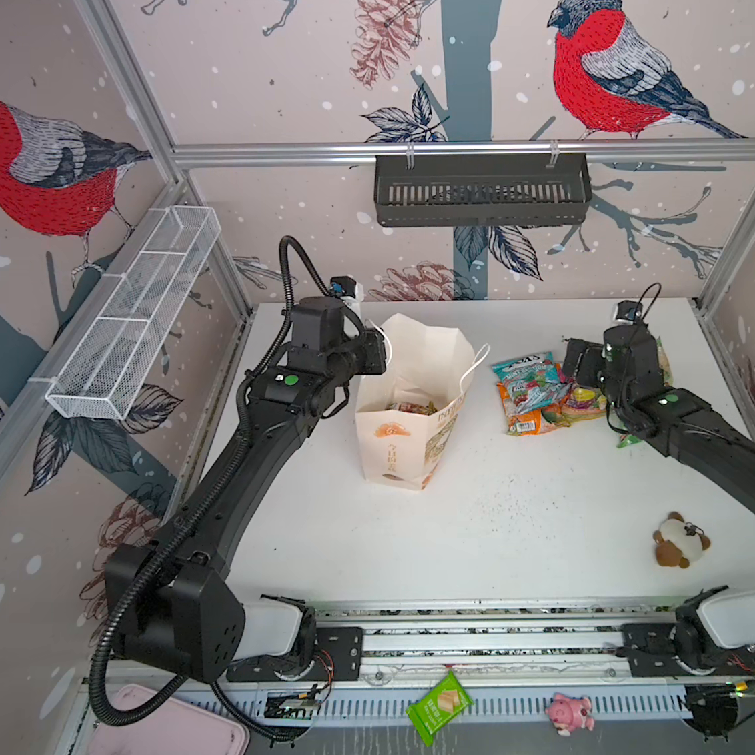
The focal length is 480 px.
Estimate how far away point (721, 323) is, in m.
1.232
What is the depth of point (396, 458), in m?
0.821
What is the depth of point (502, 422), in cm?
100.7
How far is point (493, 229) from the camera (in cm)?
112.0
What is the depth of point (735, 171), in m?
0.985
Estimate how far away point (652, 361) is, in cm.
63.8
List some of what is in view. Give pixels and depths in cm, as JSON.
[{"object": "black hanging metal shelf", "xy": [418, 189], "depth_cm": 95.8}, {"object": "aluminium horizontal frame bar", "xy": [530, 147], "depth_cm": 94.4}]
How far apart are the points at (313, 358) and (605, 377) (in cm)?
42.1
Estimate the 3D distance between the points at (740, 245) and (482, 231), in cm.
59.0
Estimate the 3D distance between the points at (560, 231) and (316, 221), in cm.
55.6
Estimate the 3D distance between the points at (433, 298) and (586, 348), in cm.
57.4
